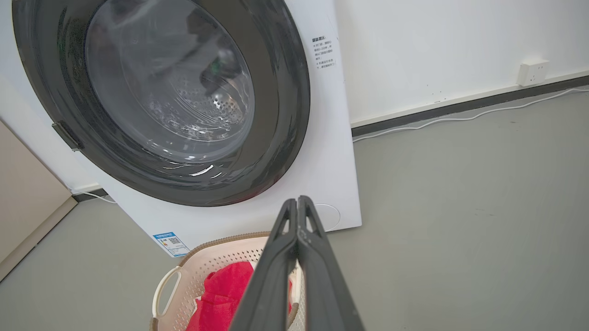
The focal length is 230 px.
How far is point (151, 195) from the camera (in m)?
0.574
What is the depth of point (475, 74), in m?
1.087
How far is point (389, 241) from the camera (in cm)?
67.1
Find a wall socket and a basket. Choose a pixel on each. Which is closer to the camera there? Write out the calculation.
Wall socket: pixel (531, 72), depth ≈ 104.1 cm
Basket: pixel (216, 257), depth ≈ 63.1 cm
Comparison: 63.1 < 104.1
Closer to the camera: basket
